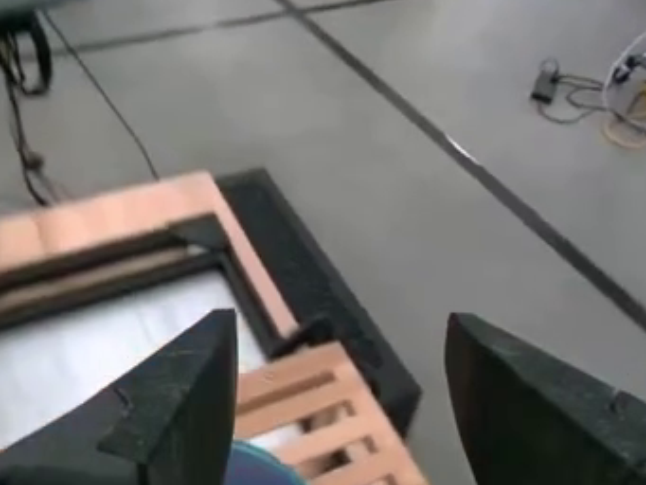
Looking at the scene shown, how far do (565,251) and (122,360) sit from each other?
1.658 meters

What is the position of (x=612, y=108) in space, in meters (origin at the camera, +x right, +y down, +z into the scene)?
(1.180, -0.547, 2.539)

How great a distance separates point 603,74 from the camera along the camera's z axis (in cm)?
280.3

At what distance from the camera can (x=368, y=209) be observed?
79.66 inches

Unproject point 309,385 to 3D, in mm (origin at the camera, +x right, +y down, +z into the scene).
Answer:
(-10, 96, 411)

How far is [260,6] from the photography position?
3.066 metres

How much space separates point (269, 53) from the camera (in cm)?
272.8

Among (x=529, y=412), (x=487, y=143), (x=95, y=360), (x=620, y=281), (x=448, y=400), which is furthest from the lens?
(x=487, y=143)

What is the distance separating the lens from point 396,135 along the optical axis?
2344 mm

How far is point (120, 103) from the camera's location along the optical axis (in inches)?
92.54

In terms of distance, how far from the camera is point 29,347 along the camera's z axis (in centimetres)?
62.3

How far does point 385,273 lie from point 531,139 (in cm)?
98.2

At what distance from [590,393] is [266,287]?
0.596 m

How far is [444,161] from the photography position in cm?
223.8

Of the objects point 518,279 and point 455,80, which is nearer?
point 518,279

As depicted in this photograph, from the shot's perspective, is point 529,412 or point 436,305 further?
point 436,305

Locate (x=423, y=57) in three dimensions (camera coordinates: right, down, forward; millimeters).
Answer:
(458, -852, 2819)

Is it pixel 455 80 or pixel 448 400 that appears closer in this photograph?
pixel 448 400

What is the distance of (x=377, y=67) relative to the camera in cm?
271.2

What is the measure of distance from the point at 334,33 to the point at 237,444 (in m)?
2.838

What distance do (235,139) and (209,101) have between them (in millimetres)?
278

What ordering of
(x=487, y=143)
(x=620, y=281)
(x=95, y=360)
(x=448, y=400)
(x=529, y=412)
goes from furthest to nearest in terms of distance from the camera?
1. (x=487, y=143)
2. (x=620, y=281)
3. (x=448, y=400)
4. (x=95, y=360)
5. (x=529, y=412)

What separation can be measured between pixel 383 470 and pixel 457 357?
293mm
